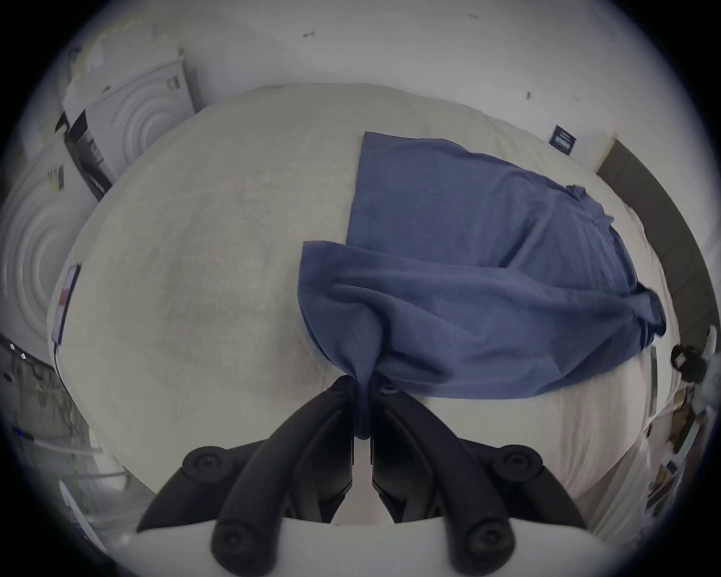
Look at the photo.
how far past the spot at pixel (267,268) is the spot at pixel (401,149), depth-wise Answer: 9.0 centimeters.
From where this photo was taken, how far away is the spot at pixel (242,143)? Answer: 27.7 centimeters.
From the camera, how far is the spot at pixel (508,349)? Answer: 14.9 centimeters.
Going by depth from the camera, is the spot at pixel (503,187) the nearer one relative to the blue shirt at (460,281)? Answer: Nope.
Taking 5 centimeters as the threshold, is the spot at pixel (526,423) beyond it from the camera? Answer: Yep.
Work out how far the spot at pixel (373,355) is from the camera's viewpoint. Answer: 13.1 centimeters.
